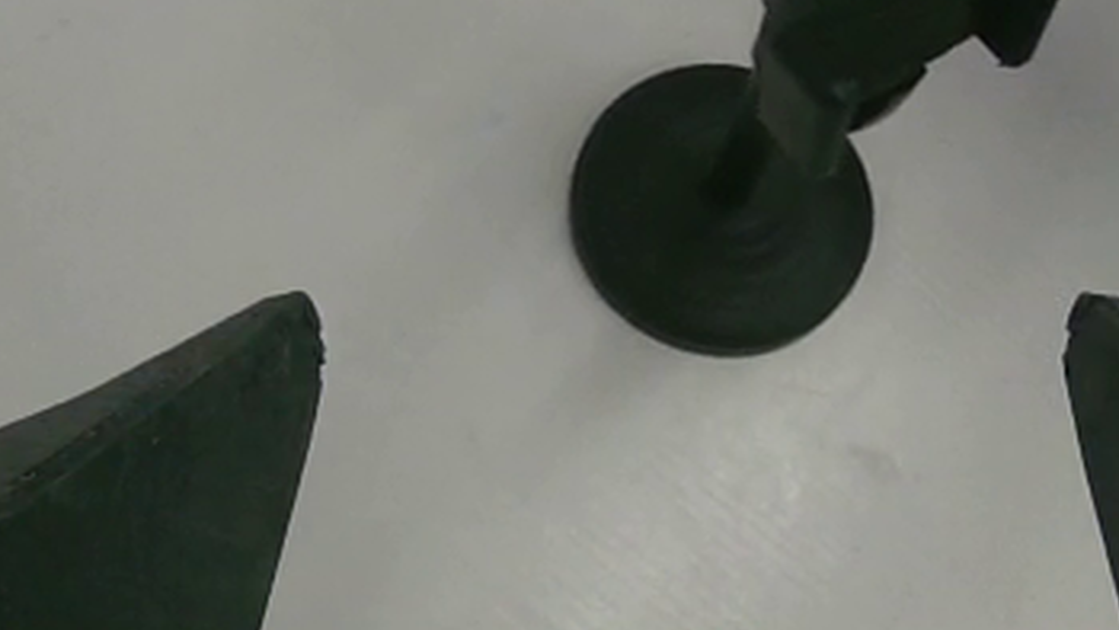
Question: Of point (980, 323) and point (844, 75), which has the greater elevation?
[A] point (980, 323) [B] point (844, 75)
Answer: B

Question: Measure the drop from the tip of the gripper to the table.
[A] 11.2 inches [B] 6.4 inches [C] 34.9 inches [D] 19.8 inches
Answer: A

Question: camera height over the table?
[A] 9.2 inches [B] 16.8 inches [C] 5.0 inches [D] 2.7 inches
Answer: B

